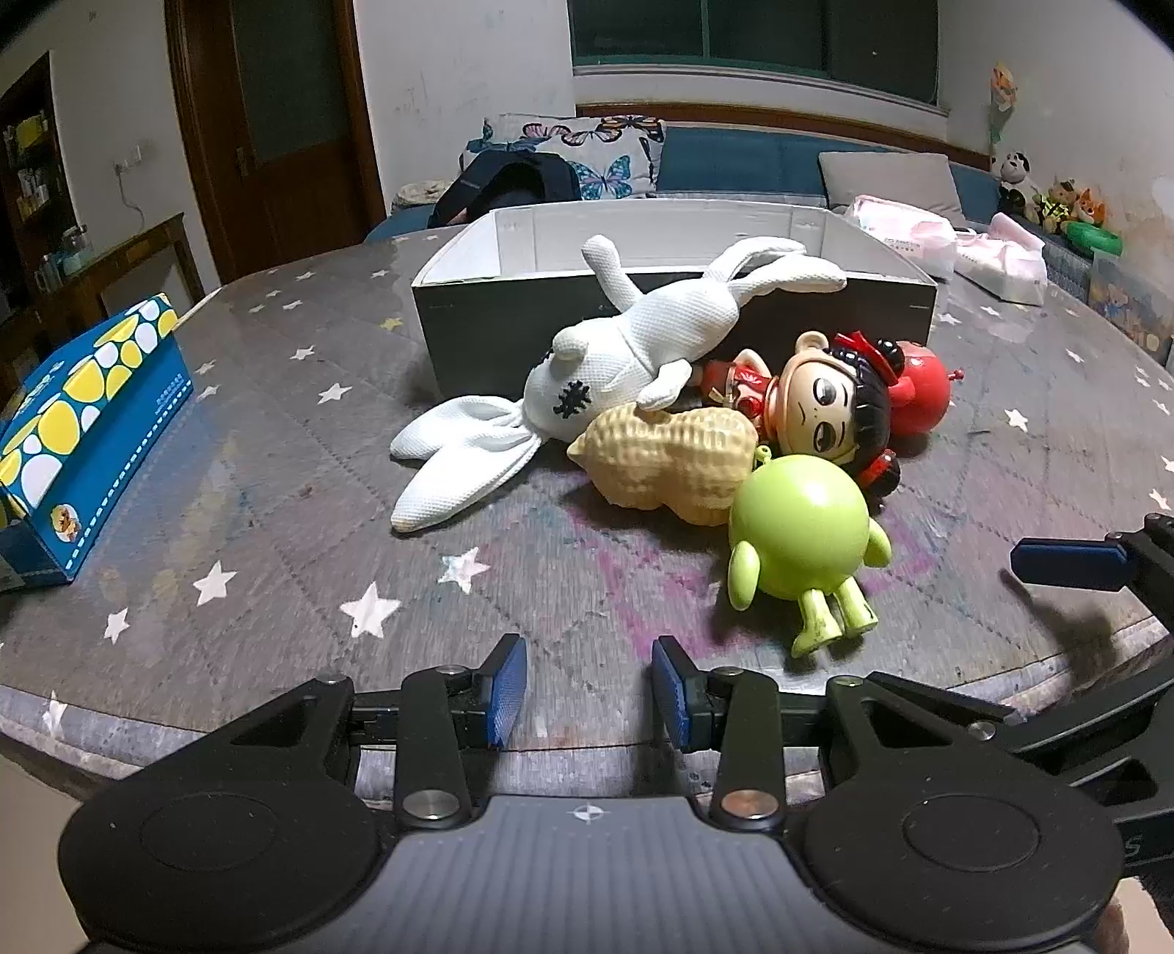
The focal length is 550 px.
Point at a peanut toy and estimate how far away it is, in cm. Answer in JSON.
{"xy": [676, 463], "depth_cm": 19.7}
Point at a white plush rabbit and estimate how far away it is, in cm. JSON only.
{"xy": [624, 353], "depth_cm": 22.4}
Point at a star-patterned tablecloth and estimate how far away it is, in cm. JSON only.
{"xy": [309, 529], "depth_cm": 23.4}
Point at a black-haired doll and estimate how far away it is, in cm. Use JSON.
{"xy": [830, 404], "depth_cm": 20.1}
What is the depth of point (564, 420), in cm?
23.3
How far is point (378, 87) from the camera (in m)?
1.475
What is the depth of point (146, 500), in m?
0.264
